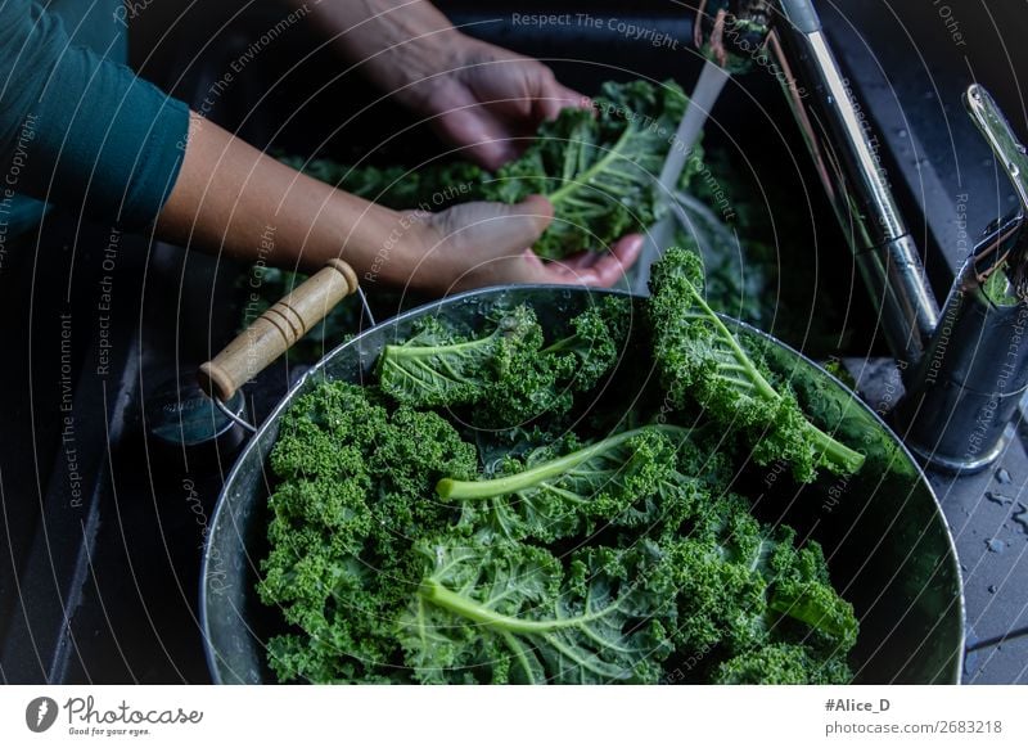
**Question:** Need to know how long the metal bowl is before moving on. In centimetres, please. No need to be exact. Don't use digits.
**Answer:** thirty-five centimetres

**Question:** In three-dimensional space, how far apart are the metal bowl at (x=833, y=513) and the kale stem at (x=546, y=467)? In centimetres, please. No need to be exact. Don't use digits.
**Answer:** fifteen centimetres

